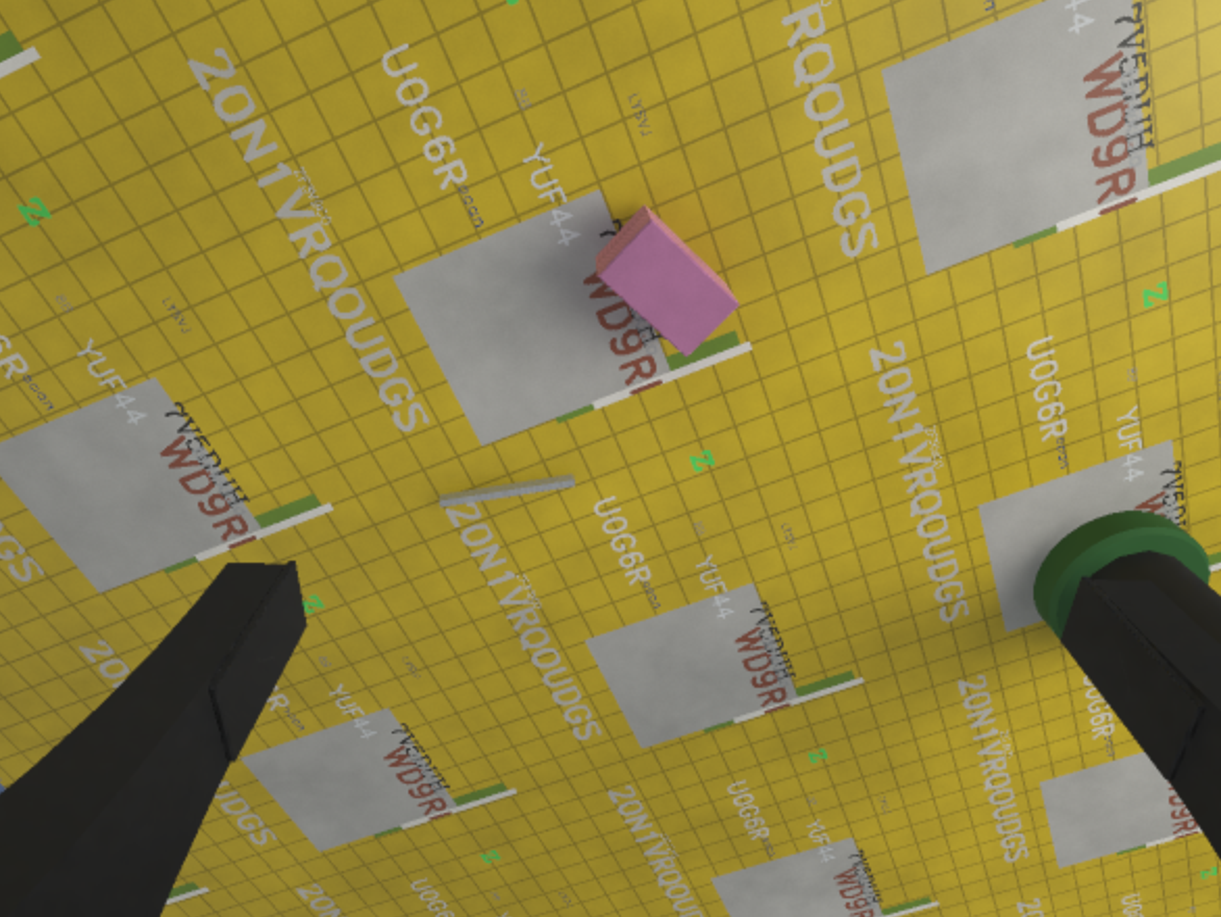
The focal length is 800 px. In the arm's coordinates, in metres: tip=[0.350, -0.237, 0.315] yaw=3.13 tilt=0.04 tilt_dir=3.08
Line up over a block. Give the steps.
Block: pixel (665, 282)
Spot straight below the gripper: (601, 192)
Gap right in the picture ≈ 0.026 m
Gap up in the picture ≈ -0.032 m
Picture right, in the arm's axes = (cos(yaw), sin(yaw)) = (cos(3.13), sin(3.13)) = (-1.000, 0.012)
Picture up, in the arm's axes = (-sin(yaw), cos(yaw)) = (-0.012, -1.000)
Move = gap right × picture right + gap up × picture up = 0.026 × (-1.000, 0.012) + (-0.032) × (-0.012, -1.000) = (-0.026, 0.032) m
New position = tip + move = (0.350, -0.237) + (-0.026, 0.032) = (0.324, -0.205) m
Distance to move = √((-0.026)² + 0.032²) = 0.041 m
Lined up before moving (within 0.02 m)? 0.041 ≥ 0.02, so no
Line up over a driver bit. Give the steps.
Driver bit: pixel (507, 490)
Spot straight below the gripper: (601, 192)
Gap right in the picture ≈ -0.048 m
Gap up in the picture ≈ -0.152 m
Picture right, in the arm's axes = (cos(yaw), sin(yaw)) = (cos(3.13), sin(3.13)) = (-1.000, 0.012)
Picture up, in the arm's axes = (-sin(yaw), cos(yaw)) = (-0.012, -1.000)
Move = gap right × picture right + gap up × picture up = -0.048 × (-1.000, 0.012) + (-0.152) × (-0.012, -1.000) = (0.050, 0.151) m
New position = tip + move = (0.350, -0.237) + (0.050, 0.151) = (0.400, -0.086) m
Distance to move = √(0.050² + 0.151²) = 0.159 m
Lined up before moving (within 0.02 m)? 0.159 ≥ 0.02, so no
